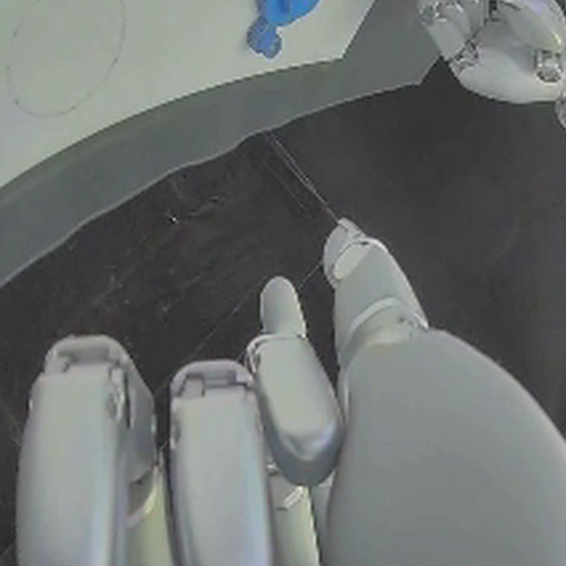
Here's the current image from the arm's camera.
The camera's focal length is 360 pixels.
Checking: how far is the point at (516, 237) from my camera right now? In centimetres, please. 88.2 centimetres
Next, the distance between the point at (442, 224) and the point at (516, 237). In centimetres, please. 22.6 centimetres
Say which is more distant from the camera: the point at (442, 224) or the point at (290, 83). the point at (442, 224)
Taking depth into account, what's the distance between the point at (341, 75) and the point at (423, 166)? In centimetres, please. 57.6 centimetres
